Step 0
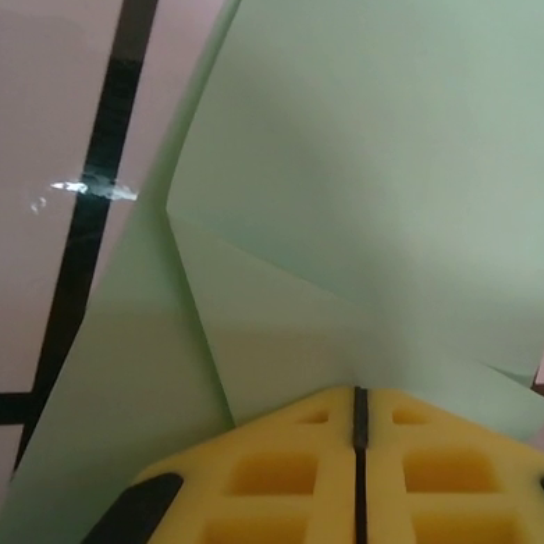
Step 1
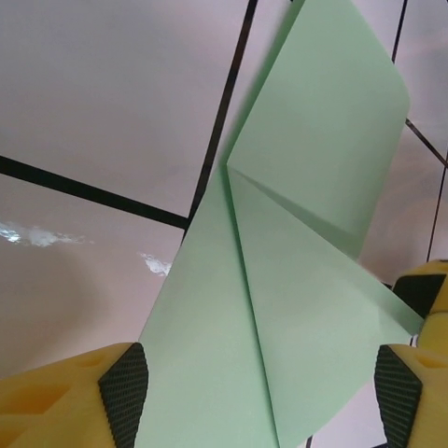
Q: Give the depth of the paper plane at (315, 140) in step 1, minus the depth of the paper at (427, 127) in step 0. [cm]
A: 7 centimeters.
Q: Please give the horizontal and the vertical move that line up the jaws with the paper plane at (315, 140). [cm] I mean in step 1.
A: 2 centimeters right; 3 centimeters up.
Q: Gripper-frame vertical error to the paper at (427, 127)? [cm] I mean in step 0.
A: 4 centimeters up.
